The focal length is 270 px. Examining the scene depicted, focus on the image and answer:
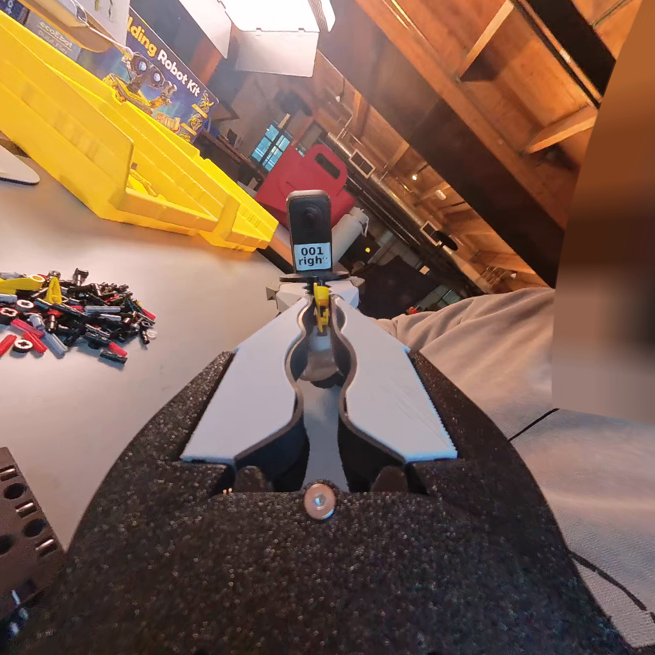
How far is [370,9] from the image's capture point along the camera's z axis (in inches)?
120.56

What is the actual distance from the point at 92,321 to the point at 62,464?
0.106m

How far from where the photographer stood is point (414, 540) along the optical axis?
47 mm

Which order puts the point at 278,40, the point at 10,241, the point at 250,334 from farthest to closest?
the point at 278,40 > the point at 250,334 > the point at 10,241

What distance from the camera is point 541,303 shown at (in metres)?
0.319

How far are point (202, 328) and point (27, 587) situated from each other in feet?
0.785

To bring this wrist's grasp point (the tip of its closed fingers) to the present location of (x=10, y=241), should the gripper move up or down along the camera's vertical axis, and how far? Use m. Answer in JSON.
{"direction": "up", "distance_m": 0.054}

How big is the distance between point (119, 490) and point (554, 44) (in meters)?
3.570

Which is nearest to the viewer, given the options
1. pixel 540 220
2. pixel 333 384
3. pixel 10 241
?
pixel 10 241

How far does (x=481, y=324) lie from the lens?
0.346m

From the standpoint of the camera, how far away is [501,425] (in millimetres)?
244

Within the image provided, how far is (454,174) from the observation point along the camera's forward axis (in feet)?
12.427

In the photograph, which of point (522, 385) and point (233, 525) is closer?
point (233, 525)

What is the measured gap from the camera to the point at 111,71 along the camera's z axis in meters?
0.474

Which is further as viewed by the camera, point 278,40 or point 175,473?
point 278,40

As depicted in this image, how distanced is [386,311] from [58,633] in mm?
1395

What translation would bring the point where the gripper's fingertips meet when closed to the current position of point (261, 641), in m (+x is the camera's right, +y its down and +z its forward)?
(-0.009, 0.057, -0.115)

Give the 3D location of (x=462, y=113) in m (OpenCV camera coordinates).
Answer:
(1.649, -2.628, 3.368)

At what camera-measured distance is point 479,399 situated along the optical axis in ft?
0.896

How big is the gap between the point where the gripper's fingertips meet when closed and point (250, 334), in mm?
249

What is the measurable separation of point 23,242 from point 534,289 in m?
0.533

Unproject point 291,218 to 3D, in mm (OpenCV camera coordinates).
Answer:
(-36, -111, 281)

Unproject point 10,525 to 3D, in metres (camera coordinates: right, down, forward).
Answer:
(-0.111, 0.069, 0.096)

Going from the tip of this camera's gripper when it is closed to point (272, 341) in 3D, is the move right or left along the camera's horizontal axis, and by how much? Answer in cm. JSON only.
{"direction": "left", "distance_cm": 2.0}

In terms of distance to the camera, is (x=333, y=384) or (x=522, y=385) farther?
(x=333, y=384)

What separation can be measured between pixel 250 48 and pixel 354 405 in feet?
2.777

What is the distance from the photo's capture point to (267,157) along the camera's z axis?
4.554 metres
